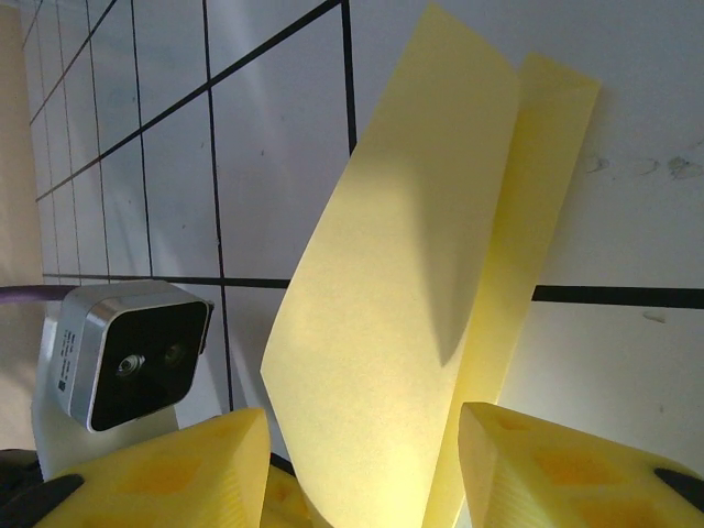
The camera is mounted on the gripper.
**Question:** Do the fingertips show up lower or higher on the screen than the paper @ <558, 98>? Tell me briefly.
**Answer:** In the picture, the fingertips appear lower than the paper @ <558, 98>.

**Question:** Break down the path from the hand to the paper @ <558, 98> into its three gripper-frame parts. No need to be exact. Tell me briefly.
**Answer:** The move is 5 cm right, 6 cm up and 4 cm forward.

